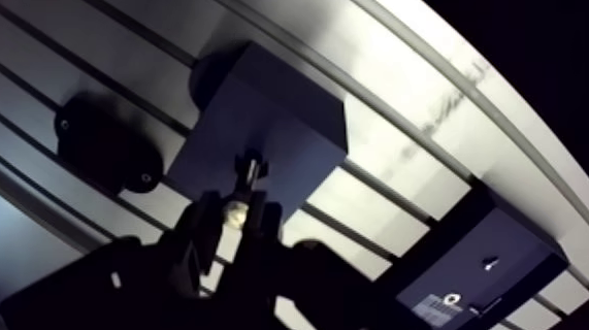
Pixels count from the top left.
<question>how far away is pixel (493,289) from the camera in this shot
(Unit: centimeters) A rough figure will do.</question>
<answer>34 centimeters.</answer>
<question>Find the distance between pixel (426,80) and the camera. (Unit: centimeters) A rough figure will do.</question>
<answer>25 centimeters.</answer>
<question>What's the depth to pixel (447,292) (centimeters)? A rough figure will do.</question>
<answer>35 centimeters.</answer>
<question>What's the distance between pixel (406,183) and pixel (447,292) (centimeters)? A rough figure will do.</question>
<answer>14 centimeters.</answer>
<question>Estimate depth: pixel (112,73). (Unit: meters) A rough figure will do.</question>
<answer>0.26 meters.</answer>
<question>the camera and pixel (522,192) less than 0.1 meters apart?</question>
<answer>No.</answer>
